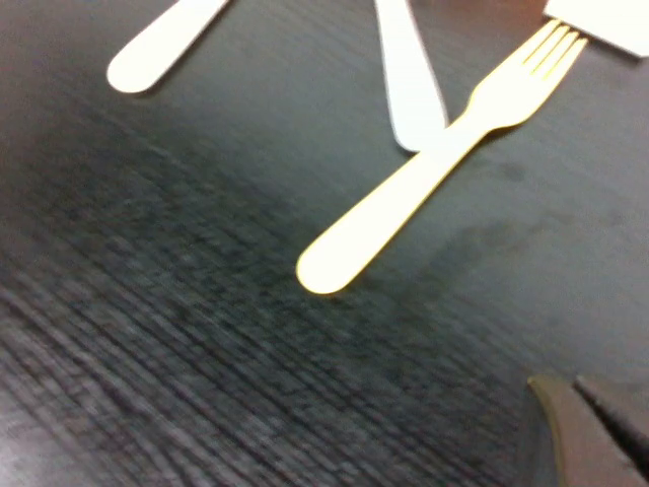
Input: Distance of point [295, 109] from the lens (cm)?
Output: About 30.4 centimeters
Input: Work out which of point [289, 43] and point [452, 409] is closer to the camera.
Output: Point [452, 409]
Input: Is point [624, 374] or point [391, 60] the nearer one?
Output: Point [624, 374]
